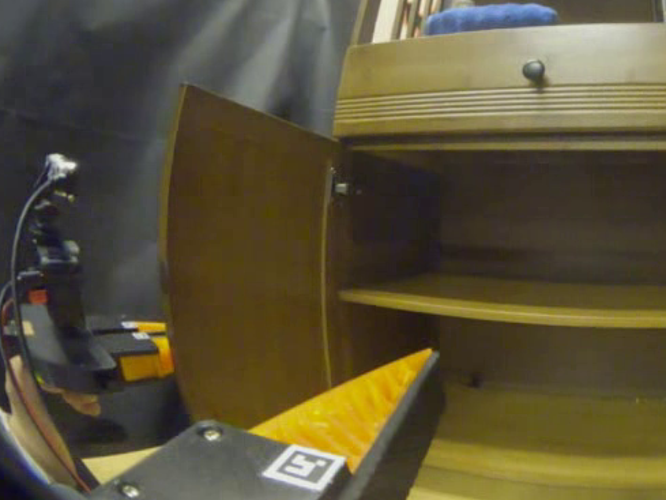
depth check: point (266,358) vs point (463,270), which is farther
Answer:
point (463,270)
depth of point (514,170)
[inches]
Answer:
30
Which one is more in the foreground, point (425,139) or point (598,154)?
Answer:
point (598,154)
Could you estimate how far point (629,459) is from the camera (inches)?
Answer:
17
Work out how far point (266,358) is from point (463,270). [inches]
Answer:
19
Estimate the distance between the camera and point (252,233). [inches]
Answer:
21
